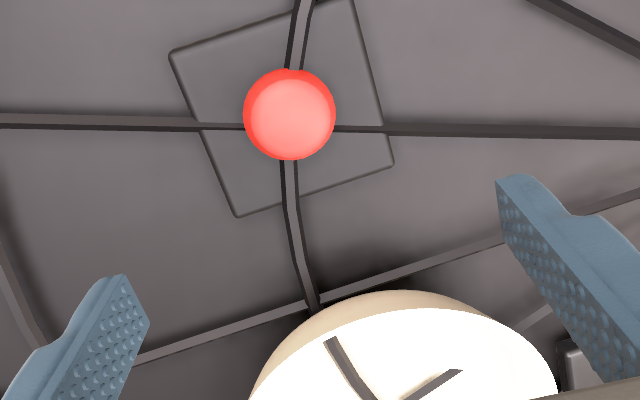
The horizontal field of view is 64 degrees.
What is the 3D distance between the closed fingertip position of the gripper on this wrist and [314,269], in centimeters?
18.2

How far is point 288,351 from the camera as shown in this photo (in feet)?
0.92

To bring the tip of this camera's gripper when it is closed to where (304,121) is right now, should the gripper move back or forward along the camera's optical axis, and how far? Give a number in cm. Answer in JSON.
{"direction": "forward", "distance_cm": 11.2}

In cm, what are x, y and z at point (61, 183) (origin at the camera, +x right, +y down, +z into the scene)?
(-14.6, -0.9, 29.0)

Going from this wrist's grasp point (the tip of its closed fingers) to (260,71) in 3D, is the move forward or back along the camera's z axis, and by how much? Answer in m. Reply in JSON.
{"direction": "forward", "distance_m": 0.114}

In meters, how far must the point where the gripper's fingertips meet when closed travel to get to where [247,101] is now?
0.14

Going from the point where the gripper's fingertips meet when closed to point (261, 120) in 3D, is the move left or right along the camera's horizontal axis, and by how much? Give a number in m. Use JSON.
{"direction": "left", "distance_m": 0.027}

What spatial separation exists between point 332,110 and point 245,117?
1.81 inches

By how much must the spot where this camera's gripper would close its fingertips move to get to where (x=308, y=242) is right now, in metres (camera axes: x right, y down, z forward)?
(-0.005, 0.010, 0.172)

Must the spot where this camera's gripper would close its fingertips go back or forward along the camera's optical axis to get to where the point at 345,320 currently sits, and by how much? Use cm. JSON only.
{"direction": "forward", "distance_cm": 12.0}

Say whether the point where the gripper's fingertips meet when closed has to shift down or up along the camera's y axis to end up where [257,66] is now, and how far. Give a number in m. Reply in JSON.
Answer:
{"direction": "up", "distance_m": 0.086}

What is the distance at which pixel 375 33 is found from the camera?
0.28 meters

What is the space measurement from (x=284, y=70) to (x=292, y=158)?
4.6cm

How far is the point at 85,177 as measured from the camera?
0.954 feet

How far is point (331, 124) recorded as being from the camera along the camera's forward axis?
274mm

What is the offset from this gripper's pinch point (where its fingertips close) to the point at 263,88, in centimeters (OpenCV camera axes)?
(-2.6, -7.3, 10.7)

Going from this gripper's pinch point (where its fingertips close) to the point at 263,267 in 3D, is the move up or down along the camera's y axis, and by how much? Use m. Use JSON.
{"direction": "down", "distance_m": 0.027}

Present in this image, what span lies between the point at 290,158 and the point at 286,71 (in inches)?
1.80

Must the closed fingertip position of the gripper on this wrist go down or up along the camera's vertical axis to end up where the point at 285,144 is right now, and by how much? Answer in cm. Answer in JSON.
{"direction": "up", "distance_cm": 4.5}

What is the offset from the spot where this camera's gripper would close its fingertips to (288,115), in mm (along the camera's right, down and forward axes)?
(-14, -60, 109)
